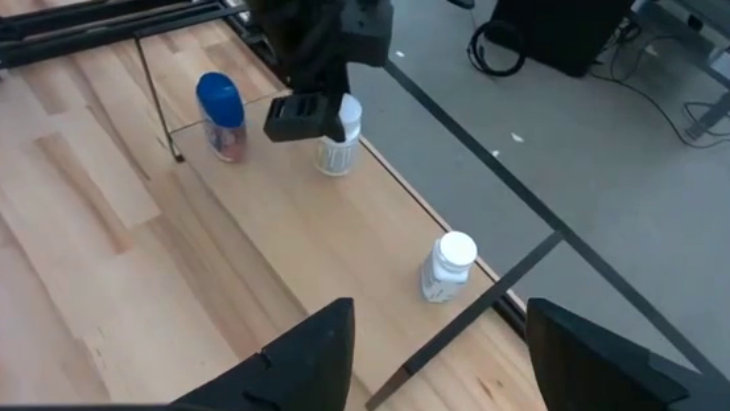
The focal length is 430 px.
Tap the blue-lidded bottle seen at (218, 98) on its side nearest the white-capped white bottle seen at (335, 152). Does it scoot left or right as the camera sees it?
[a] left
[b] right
a
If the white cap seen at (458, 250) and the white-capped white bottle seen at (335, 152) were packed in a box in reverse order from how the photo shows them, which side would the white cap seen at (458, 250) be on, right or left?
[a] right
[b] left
b
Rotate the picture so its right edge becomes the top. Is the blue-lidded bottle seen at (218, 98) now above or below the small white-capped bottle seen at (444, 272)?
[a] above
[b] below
b
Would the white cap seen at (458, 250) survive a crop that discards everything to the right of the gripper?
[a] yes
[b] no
b
